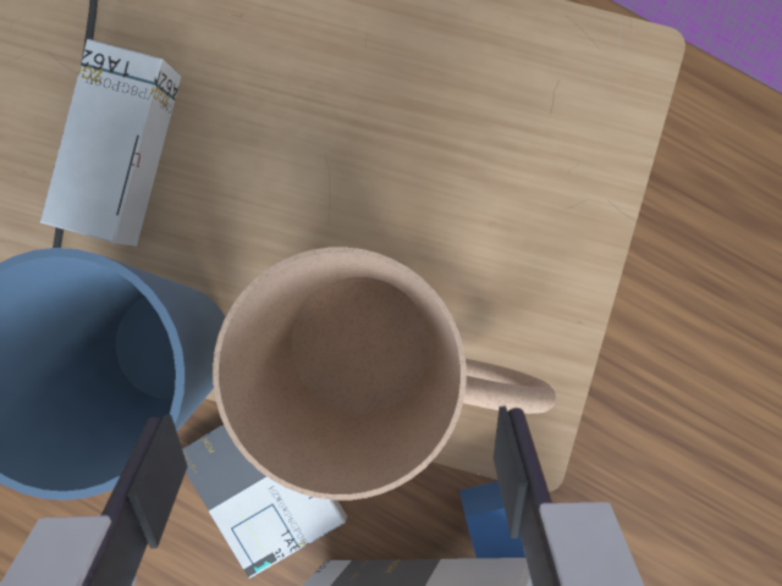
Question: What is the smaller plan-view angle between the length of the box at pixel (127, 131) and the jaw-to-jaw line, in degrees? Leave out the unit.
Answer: 73

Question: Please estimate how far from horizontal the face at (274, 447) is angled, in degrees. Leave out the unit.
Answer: 86

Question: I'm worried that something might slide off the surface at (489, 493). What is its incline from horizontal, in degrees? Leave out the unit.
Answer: 90

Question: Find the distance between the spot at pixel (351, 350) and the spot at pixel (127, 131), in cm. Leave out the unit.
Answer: 14.5

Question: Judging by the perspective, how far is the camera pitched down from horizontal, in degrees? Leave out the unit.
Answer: 88

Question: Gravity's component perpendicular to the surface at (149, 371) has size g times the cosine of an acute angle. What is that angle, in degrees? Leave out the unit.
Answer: 0

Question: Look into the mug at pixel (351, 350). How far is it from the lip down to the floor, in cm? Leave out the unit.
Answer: 8.3

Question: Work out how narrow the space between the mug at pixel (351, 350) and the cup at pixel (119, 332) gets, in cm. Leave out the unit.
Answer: 1.0

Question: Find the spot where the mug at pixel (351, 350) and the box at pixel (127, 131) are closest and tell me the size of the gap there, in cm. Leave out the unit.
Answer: 8.5

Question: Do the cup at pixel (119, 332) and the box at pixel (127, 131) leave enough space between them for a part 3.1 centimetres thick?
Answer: no

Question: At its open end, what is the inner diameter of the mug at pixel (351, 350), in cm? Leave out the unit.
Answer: 8.1

